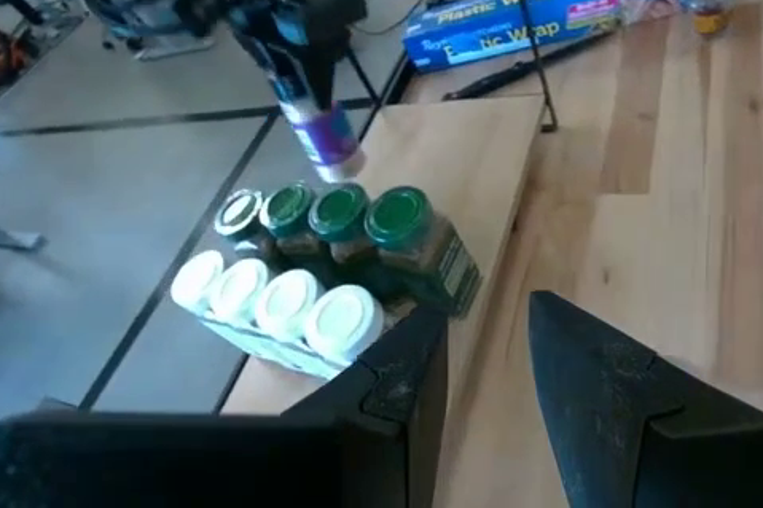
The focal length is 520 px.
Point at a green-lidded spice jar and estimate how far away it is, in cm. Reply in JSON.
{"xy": [421, 246], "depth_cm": 33.0}
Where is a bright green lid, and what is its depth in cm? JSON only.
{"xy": [340, 207], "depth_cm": 35.2}
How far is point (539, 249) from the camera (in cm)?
45.6
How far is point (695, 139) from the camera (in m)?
0.464
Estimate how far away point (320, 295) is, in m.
0.318
